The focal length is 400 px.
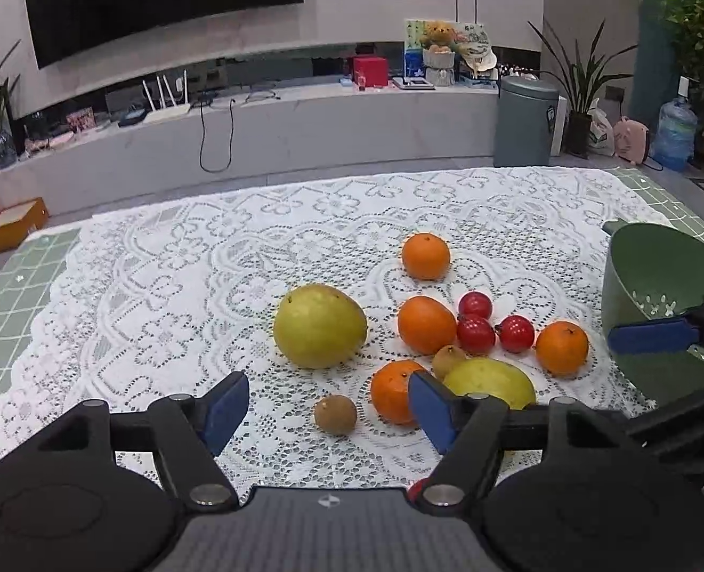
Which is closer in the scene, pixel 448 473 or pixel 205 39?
pixel 448 473

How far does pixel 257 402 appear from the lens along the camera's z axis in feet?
0.905

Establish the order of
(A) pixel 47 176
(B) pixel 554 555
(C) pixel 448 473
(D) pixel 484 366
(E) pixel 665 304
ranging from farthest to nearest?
(A) pixel 47 176 → (E) pixel 665 304 → (D) pixel 484 366 → (C) pixel 448 473 → (B) pixel 554 555

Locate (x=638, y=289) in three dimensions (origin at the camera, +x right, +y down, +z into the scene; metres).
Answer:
(0.300, 0.004, 0.336)

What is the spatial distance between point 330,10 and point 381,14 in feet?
0.740

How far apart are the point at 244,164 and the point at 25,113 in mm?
1228

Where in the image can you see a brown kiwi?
(336, 413)

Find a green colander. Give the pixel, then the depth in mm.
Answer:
(662, 301), 329 mm

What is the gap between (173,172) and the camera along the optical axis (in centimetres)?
146.5

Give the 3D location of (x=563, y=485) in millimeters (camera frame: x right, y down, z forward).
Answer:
(39, 36, 58)

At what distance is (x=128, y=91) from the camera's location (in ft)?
4.620

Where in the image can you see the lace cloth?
[199,275]

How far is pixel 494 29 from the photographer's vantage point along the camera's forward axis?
151.4cm

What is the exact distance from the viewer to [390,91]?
1440 mm

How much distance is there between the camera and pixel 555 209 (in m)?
0.489

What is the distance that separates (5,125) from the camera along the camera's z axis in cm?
124.6

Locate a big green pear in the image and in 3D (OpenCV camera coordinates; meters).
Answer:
(320, 325), at (-0.022, 0.028, 0.273)

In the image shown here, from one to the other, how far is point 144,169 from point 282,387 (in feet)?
4.916

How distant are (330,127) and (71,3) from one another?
1.281 meters

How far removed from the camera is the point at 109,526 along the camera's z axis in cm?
4.5

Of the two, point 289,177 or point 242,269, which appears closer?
point 242,269
